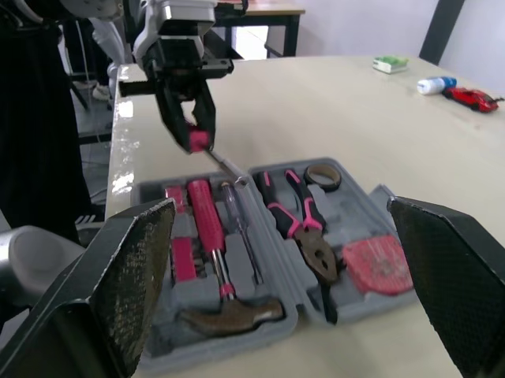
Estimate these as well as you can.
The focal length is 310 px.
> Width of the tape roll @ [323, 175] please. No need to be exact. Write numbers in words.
four centimetres
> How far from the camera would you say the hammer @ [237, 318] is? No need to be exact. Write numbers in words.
twenty-three centimetres
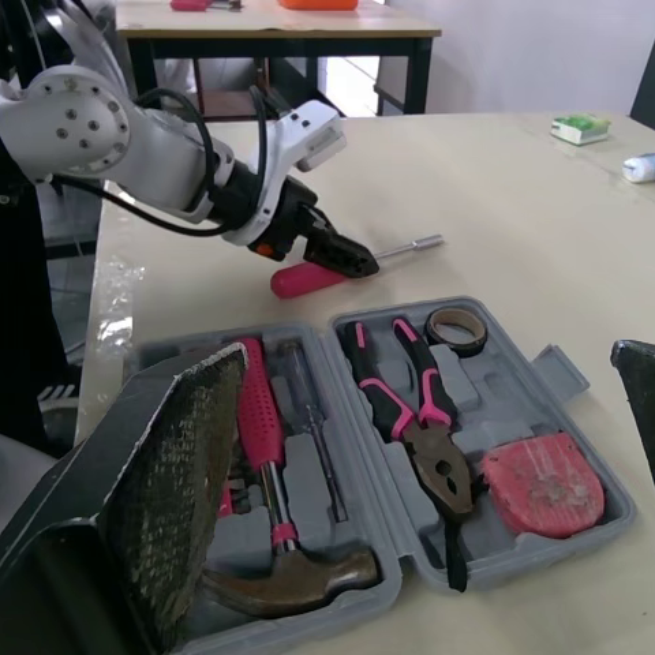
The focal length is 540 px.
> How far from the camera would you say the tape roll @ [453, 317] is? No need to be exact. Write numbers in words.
thirty-eight centimetres
